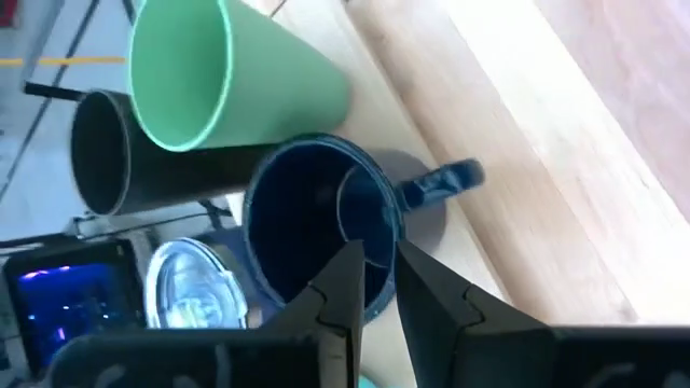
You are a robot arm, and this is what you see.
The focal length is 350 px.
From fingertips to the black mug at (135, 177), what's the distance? approx. 156 millimeters
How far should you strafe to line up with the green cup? left by 61 millimeters
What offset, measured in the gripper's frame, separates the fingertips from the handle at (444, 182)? right by 33 millimeters, up by 9 millimeters, forward by 52 millimeters
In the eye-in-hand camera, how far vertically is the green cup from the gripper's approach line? up by 49 millimeters
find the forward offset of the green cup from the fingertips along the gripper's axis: approx. 68 millimeters
